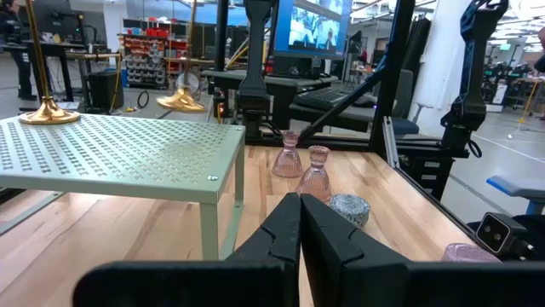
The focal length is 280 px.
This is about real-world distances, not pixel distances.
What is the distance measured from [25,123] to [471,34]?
36.18 inches

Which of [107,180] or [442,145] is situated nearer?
[107,180]

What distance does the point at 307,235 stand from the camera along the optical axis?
0.287 feet

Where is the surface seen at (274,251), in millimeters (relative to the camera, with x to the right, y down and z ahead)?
(0, 21, 62)

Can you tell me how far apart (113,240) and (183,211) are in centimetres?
10.1

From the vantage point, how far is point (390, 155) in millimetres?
677

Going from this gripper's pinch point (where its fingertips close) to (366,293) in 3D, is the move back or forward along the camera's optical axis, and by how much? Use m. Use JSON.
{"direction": "back", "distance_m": 0.062}

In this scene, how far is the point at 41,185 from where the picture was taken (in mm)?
228

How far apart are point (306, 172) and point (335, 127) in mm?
454

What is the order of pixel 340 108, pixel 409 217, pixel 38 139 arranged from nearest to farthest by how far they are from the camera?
1. pixel 38 139
2. pixel 409 217
3. pixel 340 108

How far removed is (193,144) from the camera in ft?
1.052

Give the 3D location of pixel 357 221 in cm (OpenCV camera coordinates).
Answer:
(11.3, 8.9, 37.6)

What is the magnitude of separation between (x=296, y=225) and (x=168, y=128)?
0.329 metres

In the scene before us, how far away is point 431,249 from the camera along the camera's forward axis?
378 millimetres

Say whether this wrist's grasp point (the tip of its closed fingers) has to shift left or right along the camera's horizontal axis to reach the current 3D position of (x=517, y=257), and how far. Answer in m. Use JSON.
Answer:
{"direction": "right", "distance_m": 0.304}

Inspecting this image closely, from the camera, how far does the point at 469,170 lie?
2.294m

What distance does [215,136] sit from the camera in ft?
1.150

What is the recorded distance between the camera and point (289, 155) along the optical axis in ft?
1.840

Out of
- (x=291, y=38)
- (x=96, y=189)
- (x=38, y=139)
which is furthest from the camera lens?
(x=291, y=38)

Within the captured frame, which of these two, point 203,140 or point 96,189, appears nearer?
point 96,189

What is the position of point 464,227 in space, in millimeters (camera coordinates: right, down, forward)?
(300, 113, 432)

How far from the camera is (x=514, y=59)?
3.627 meters

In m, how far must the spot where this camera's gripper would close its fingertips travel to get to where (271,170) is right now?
0.468

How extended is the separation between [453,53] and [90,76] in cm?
402.9

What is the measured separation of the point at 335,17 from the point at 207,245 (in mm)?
1300

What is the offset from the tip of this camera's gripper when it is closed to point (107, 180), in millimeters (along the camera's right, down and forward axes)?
(-150, 1, 120)
